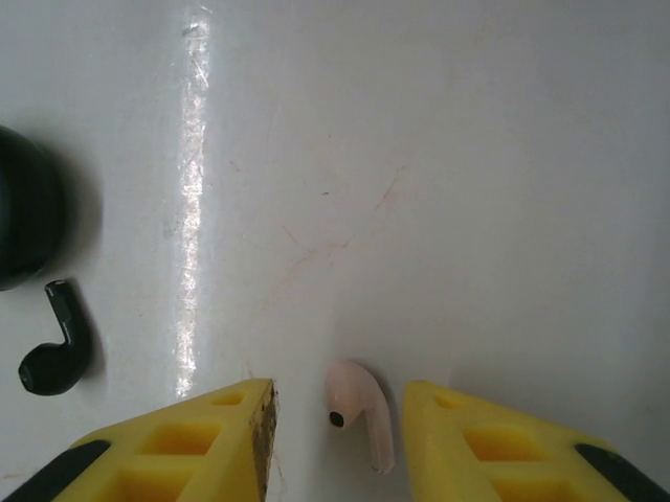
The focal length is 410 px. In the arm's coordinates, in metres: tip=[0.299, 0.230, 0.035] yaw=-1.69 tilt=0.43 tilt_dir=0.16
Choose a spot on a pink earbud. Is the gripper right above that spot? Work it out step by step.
Pink earbud: at (356, 391)
Where the gripper would land: (345, 377)
Gap right in the image ≈ 0.002 m
Gap up in the image ≈ -0.004 m
Image right, in the arm's axes = (cos(yaw), sin(yaw)) = (cos(-1.69), sin(-1.69)) = (-0.119, -0.993)
Image up, in the arm's axes = (-sin(yaw), cos(yaw)) = (0.993, -0.119)
Move = gap right × image right + gap up × image up = 0.002 × (-0.119, -0.993) + (-0.004) × (0.993, -0.119) = (-0.004, -0.002) m
Target = tip + move = (0.299, 0.230) + (-0.004, -0.002) = (0.295, 0.228) m
Distance to move = √((-0.004)² + (-0.002)²) = 0.004 m
Lined up (within 0.02 m)? 0.004 < 0.02, so yes
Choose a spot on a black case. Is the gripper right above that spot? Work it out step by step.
Black case: at (22, 222)
Where the gripper would land: (345, 377)
Gap right in the image ≈ -0.087 m
Gap up in the image ≈ 0.040 m
Image right, in the arm's axes = (cos(yaw), sin(yaw)) = (cos(-1.69), sin(-1.69)) = (-0.119, -0.993)
Image up, in the arm's axes = (-sin(yaw), cos(yaw)) = (0.993, -0.119)
Move = gap right × image right + gap up × image up = -0.087 × (-0.119, -0.993) + 0.040 × (0.993, -0.119) = (0.050, 0.082) m
Target = tip + move = (0.299, 0.230) + (0.050, 0.082) = (0.349, 0.312) m
Distance to move = √(0.050² + 0.082²) = 0.096 m
Lined up (within 0.02 m)? 0.096 ≥ 0.02, so no
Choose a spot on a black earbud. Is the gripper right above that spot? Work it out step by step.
Black earbud: at (53, 351)
Where the gripper would land: (345, 377)
Gap right in the image ≈ -0.085 m
Gap up in the image ≈ 0.003 m
Image right, in the arm's axes = (cos(yaw), sin(yaw)) = (cos(-1.69), sin(-1.69)) = (-0.119, -0.993)
Image up, in the arm's axes = (-sin(yaw), cos(yaw)) = (0.993, -0.119)
Move = gap right × image right + gap up × image up = -0.085 × (-0.119, -0.993) + 0.003 × (0.993, -0.119) = (0.013, 0.084) m
Target = tip + move = (0.299, 0.230) + (0.013, 0.084) = (0.312, 0.314) m
Distance to move = √(0.013² + 0.084²) = 0.085 m
Lined up (within 0.02 m)? 0.085 ≥ 0.02, so no
